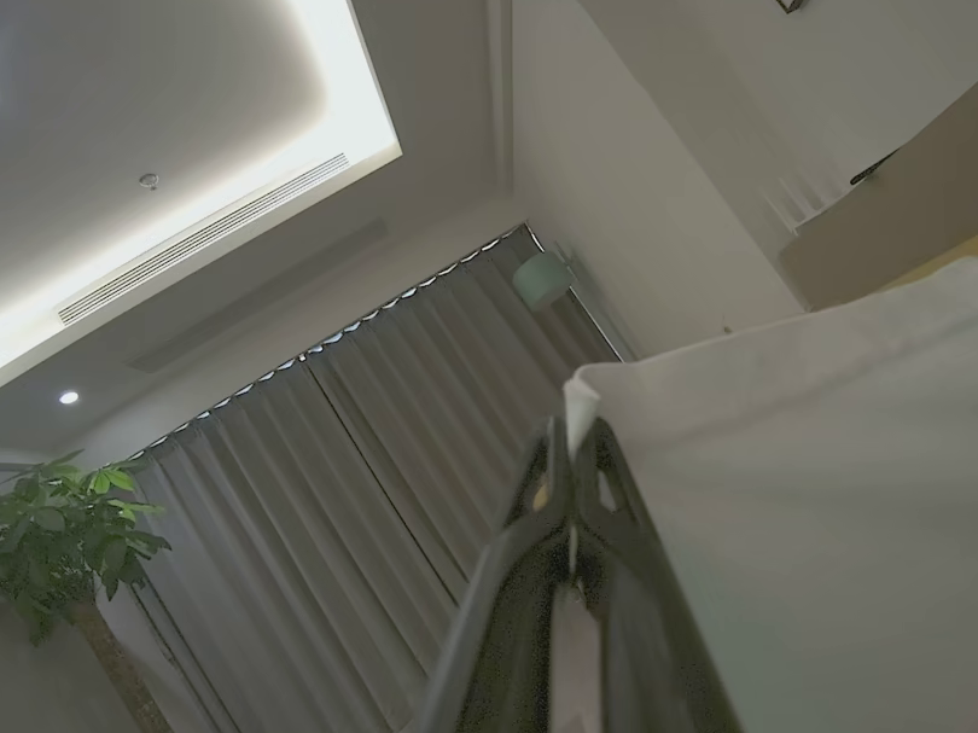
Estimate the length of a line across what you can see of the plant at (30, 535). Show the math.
Physical size ≈ 63.1 cm
Edges: (2, 485), (76, 616)
Size in the image = √((76 − 2)² + (616 − 485)²) = 150 px
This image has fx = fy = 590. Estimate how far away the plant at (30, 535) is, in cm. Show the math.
Depth = focal length × physical size ÷ size in the image = 590 × 63.1 ÷ 150 = 248.2 cm
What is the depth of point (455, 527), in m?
3.282
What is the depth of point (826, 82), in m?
1.494
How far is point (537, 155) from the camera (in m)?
2.786
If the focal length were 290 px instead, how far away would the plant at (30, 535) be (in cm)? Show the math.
Depth = focal length × physical size ÷ size in the image = 290 × 63.1 ÷ 150 = 122.0 cm
